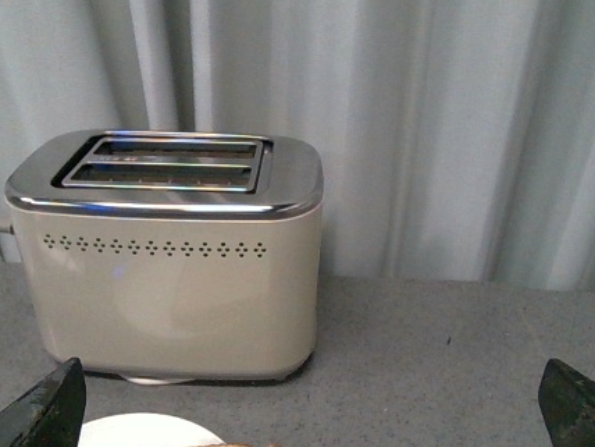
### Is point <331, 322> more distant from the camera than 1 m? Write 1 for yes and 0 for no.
0

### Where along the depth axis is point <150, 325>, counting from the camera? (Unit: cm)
Roughly 44.3 cm from the viewpoint.

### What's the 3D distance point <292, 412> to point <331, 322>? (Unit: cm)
13.1 cm or so.

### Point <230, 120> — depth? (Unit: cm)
Looks like 59.8 cm.

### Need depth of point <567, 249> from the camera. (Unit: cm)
I'd say 63.7 cm.

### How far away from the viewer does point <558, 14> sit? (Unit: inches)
21.5 in from the camera.

